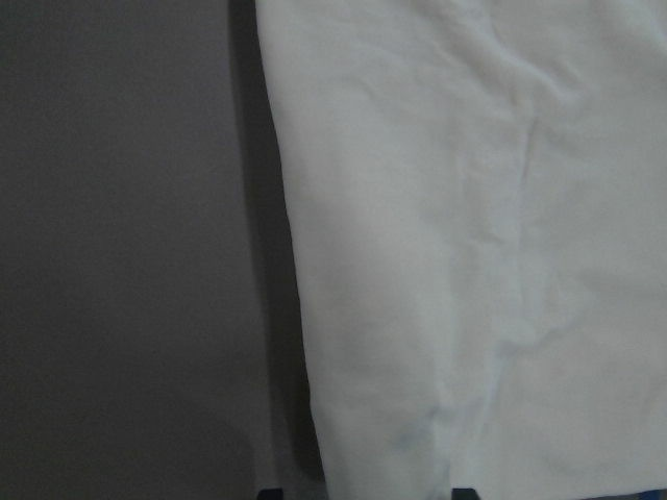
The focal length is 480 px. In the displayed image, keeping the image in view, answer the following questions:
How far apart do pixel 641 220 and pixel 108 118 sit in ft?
0.67

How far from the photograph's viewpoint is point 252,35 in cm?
16.1

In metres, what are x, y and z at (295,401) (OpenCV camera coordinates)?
(-0.013, 0.049, 0.161)

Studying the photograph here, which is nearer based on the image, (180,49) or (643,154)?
(180,49)

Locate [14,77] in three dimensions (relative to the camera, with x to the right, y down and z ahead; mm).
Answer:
(-94, -52, 141)

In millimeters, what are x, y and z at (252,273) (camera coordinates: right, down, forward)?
(-27, 7, 159)

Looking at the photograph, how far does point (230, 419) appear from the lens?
0.509ft

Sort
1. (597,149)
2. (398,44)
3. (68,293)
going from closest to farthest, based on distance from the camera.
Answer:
(68,293) < (398,44) < (597,149)

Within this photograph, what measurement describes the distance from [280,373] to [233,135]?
0.08 meters

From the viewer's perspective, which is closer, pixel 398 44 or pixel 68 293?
pixel 68 293

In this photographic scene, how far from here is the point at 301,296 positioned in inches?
6.08

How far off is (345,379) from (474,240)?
6.9 centimetres

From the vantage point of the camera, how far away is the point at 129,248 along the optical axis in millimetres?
149

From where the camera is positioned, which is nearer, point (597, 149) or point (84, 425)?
point (84, 425)

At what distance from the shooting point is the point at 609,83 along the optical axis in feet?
0.64

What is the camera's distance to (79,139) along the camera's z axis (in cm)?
14.6

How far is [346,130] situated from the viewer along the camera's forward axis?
15.7 cm

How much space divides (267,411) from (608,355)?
13.7 centimetres

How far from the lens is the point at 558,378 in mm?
186

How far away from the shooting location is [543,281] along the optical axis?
185 mm

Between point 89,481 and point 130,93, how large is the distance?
0.12 meters

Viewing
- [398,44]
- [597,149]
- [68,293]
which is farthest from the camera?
[597,149]

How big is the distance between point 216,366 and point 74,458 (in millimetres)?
48
